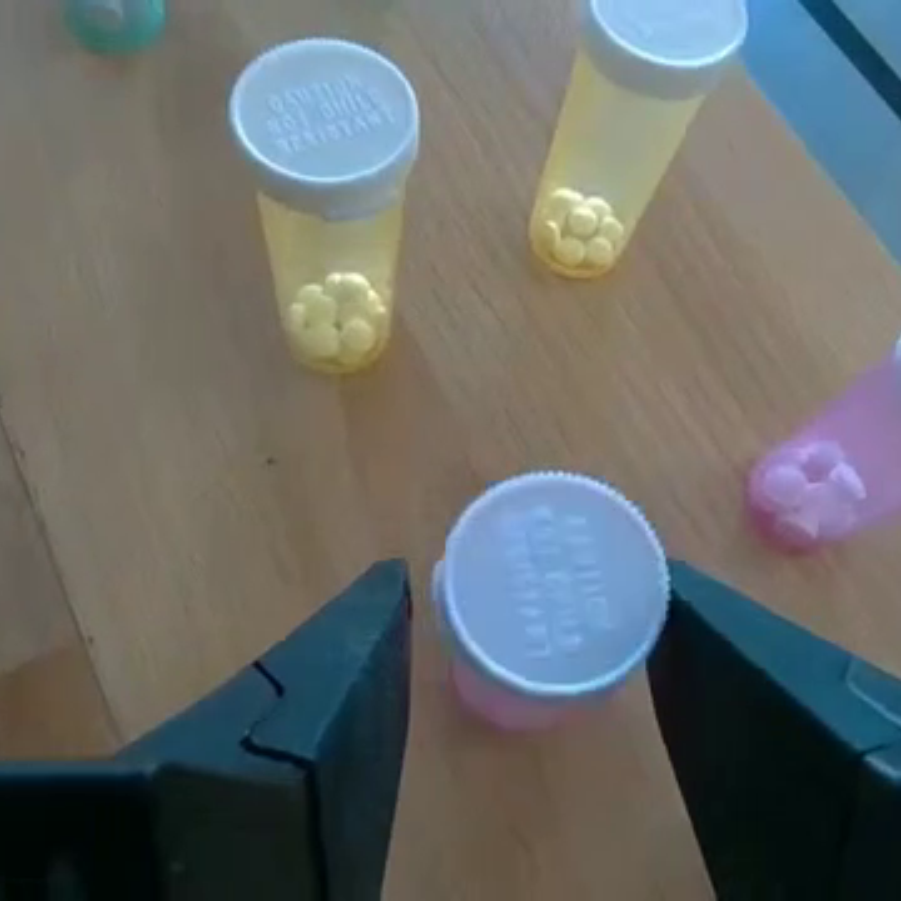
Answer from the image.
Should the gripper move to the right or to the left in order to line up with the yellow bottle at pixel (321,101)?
left

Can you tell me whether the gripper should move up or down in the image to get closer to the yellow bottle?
up

